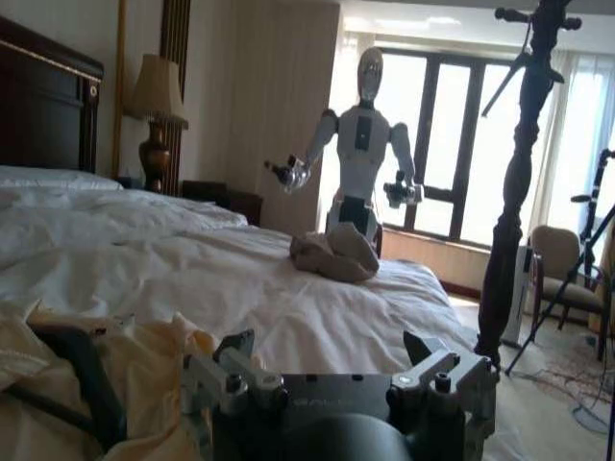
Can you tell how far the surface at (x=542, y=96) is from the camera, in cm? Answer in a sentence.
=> The distance between the lens and the surface at (x=542, y=96) is 101.8 cm.
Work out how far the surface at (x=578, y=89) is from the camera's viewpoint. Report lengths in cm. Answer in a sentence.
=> The camera sees the surface at (x=578, y=89) at a depth of 370.4 cm.
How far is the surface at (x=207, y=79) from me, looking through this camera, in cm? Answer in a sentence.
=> Seen from the camera, the surface at (x=207, y=79) lies at a depth of 315.5 cm.
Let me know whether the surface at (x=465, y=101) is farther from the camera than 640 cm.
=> No.
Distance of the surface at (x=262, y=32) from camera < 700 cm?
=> Yes.
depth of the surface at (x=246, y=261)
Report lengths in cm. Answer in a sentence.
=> In camera coordinates, the surface at (x=246, y=261) has a depth of 106.2 cm.
